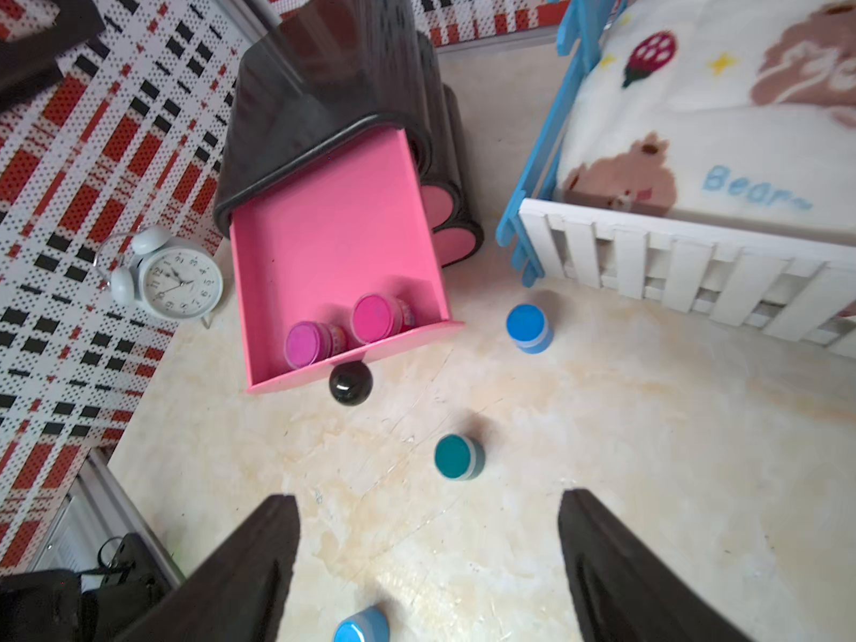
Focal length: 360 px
gripper pushed 9.6 centimeters where it points... still short of the round black knob at 350,382? Answer: Yes.
Say how far the tool tip is from the blue can at 528,328. (in cm) Answer: Approx. 22.2 centimeters.
how much to nudge the hand left or right for the round black knob at 350,382
(in cm) Answer: 5.1 centimeters to the left.
